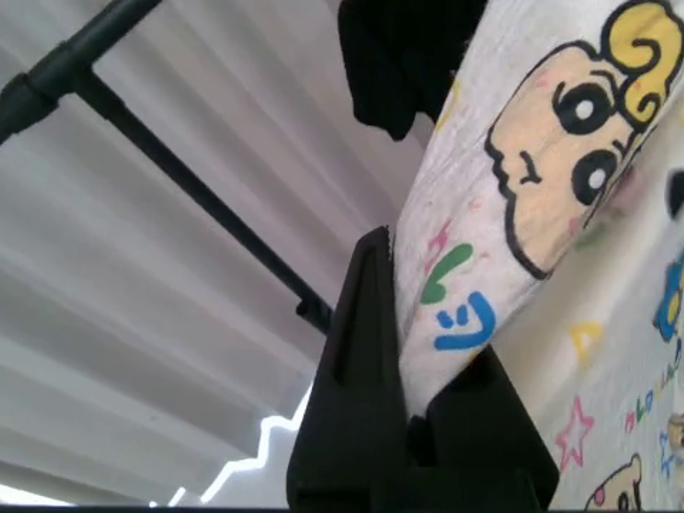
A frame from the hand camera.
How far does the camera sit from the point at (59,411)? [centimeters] 109.6 centimetres
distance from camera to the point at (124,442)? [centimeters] 123.3 centimetres
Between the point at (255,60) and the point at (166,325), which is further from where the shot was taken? The point at (166,325)
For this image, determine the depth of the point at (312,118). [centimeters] 100.4 centimetres
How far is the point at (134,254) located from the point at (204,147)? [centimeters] 27.5 centimetres
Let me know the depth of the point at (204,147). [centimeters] 94.0 centimetres
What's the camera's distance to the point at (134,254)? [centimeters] 99.1 centimetres
